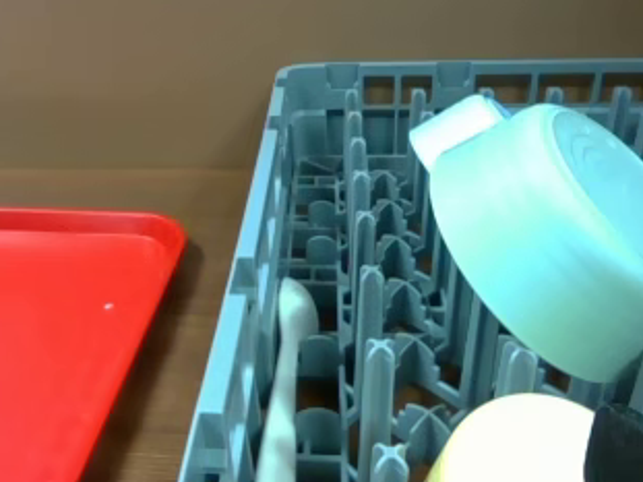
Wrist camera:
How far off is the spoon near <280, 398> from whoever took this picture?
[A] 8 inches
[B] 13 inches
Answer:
[B]
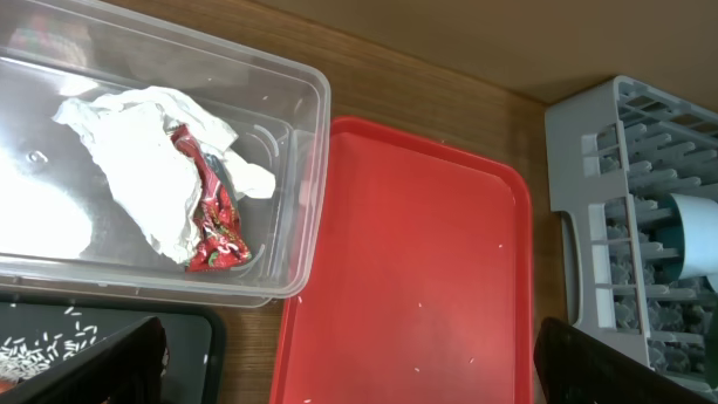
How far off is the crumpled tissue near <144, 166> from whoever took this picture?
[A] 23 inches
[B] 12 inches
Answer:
[B]
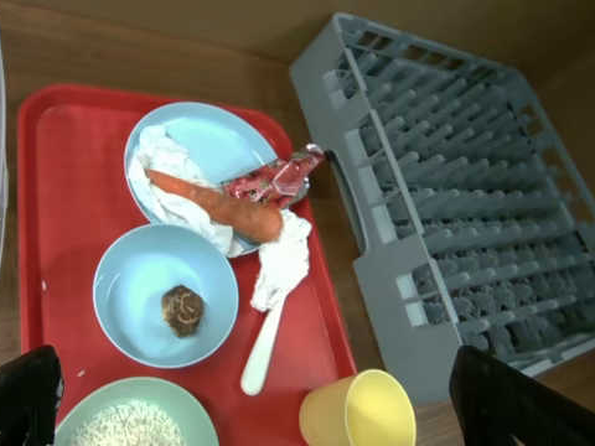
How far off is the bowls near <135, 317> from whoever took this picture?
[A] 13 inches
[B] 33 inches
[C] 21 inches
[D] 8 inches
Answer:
[A]
